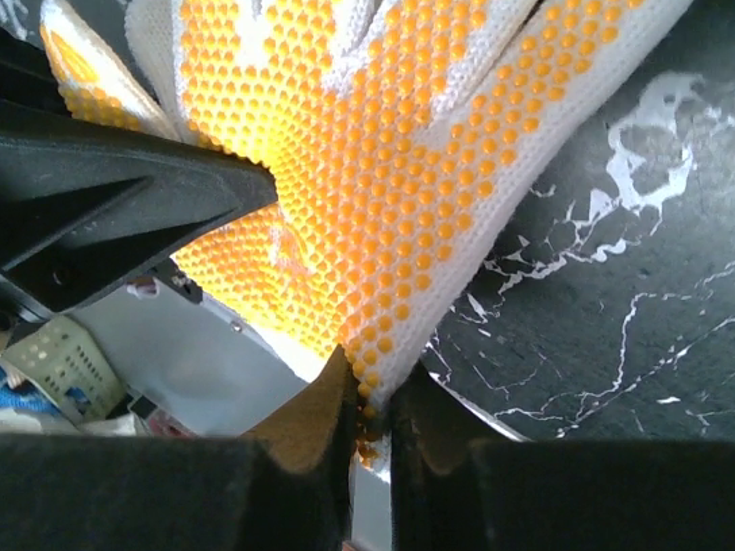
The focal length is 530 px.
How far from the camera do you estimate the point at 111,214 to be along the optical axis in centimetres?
15.8

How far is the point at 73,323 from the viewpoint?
0.685 meters

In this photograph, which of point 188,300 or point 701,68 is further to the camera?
point 188,300

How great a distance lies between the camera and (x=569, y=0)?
3.81 inches

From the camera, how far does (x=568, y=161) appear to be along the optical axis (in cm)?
15.8

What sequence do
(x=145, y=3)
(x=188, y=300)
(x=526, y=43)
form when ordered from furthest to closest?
(x=188, y=300) > (x=145, y=3) > (x=526, y=43)

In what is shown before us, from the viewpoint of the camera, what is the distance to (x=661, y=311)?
17.6 cm

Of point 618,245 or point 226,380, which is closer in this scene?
point 618,245

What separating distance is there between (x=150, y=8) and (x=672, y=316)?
18.7cm

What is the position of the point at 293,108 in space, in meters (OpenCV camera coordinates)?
(-0.018, -0.042, 0.133)

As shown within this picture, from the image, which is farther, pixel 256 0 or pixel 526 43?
pixel 256 0

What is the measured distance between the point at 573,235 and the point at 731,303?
0.169 ft

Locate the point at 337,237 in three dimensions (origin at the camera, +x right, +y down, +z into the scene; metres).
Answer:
(-0.007, -0.009, 0.126)

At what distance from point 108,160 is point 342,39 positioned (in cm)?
7.2

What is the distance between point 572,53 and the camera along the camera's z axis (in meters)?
0.098

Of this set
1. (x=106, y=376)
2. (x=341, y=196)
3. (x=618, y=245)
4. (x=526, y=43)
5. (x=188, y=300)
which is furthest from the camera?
(x=106, y=376)

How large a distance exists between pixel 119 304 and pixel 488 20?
0.511m

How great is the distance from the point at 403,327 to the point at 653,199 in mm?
91

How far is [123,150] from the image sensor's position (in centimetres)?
14.1

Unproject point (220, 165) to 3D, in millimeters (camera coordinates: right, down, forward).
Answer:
(-41, -31, 150)

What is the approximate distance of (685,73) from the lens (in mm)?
124

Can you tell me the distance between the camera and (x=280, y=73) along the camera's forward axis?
13.2 centimetres

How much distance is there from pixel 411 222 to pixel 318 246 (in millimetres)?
27
